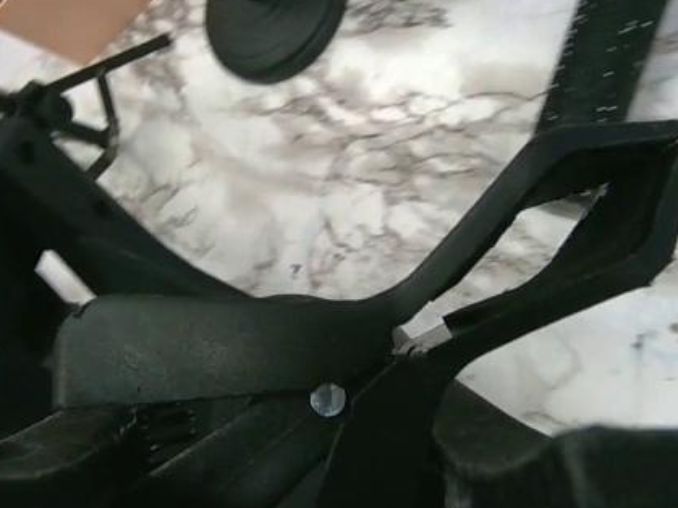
**How far from the camera would you say the spot at <109, 246> is? Tell me briefly.**
Around 21.5 cm.

**How far from the camera would you say the spot at <222, 387> is? Tell me briefly.**
Around 8.6 cm.

**How far from the camera would you say the spot at <227, 429> is? Tell me briefly.**
Around 9.1 cm.

**How far from the camera would you say the spot at <306, 270> is? Tell me briefly.**
Around 38.9 cm.

**How far from the camera would you say the spot at <461, 54> is? Tell me briefly.**
Around 35.7 cm.

**How far from the camera would you say the spot at <143, 473> is? Tell me briefly.**
Around 7.6 cm.

